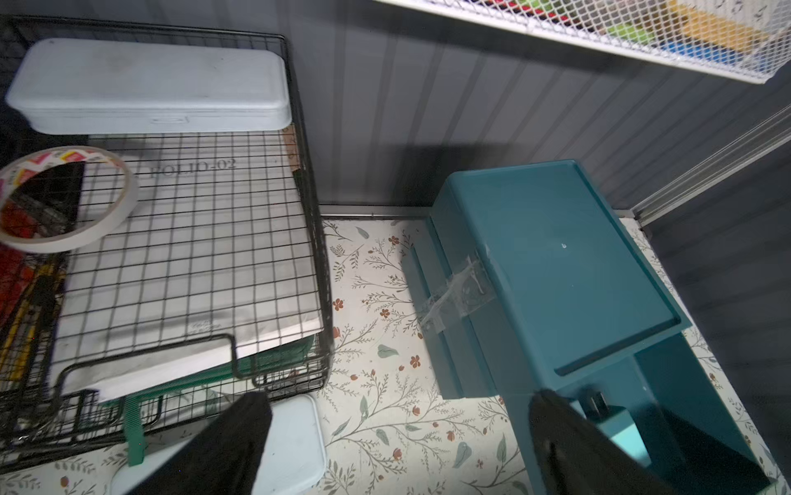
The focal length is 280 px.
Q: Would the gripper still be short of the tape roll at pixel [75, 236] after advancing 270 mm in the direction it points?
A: no
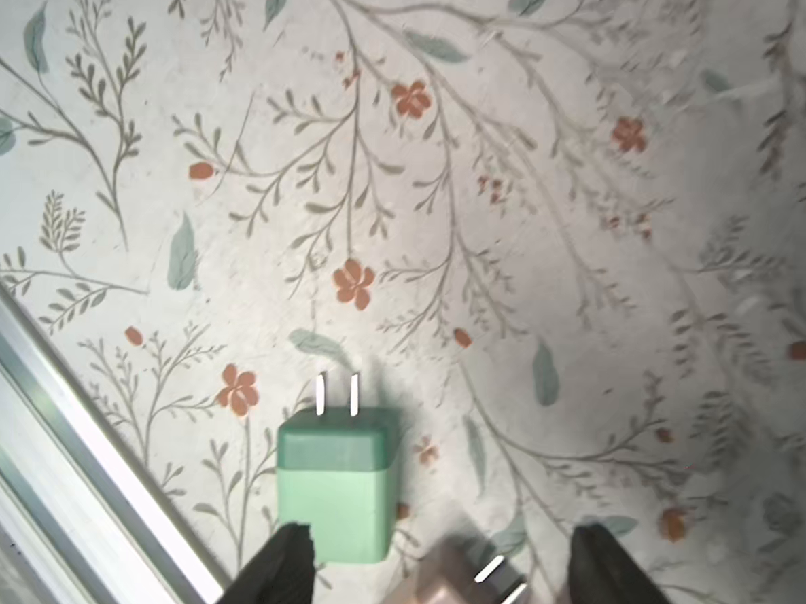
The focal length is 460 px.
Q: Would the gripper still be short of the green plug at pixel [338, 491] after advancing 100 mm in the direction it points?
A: no
